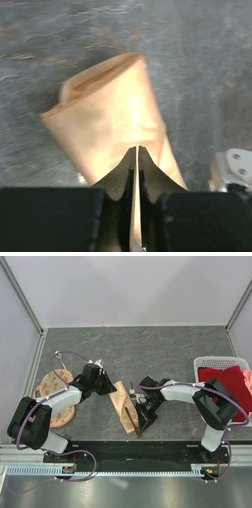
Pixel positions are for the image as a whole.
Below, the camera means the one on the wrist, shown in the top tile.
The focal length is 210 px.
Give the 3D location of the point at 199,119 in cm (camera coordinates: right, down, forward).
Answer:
(9.6, -0.9, 26.1)

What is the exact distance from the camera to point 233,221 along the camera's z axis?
30 millimetres

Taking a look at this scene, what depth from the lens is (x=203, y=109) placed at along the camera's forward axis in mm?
261

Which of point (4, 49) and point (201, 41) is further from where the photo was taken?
point (201, 41)

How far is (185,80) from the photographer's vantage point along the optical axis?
23.1 centimetres

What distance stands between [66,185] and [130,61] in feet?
0.393

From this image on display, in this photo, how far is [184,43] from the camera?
0.218 m

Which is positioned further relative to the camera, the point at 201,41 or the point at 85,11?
the point at 201,41

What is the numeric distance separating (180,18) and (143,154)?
0.511 ft

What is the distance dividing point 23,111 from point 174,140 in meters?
0.164

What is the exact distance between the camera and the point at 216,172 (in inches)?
7.47

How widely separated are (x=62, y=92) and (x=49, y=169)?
65 mm

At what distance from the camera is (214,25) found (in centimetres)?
23.5

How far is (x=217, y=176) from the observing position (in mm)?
184

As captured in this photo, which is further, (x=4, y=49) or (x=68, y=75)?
(x=68, y=75)

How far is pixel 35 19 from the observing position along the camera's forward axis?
0.144m

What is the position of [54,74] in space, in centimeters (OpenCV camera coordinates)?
(-5.4, -3.9, 15.9)
